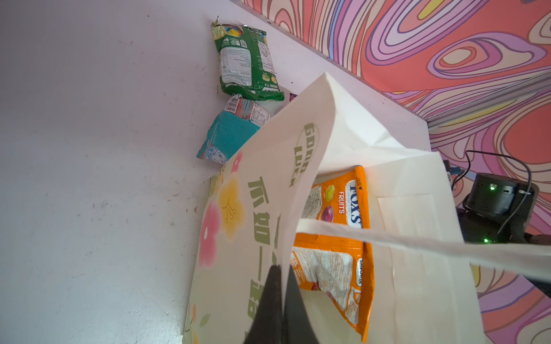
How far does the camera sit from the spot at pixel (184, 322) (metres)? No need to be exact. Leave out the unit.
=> 0.26
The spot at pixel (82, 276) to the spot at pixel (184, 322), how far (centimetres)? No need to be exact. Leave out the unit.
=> 13
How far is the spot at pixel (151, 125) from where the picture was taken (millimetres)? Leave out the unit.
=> 287
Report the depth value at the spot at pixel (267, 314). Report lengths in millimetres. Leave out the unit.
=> 66
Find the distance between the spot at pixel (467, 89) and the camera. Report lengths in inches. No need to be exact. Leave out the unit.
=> 25
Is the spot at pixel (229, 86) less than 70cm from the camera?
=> Yes
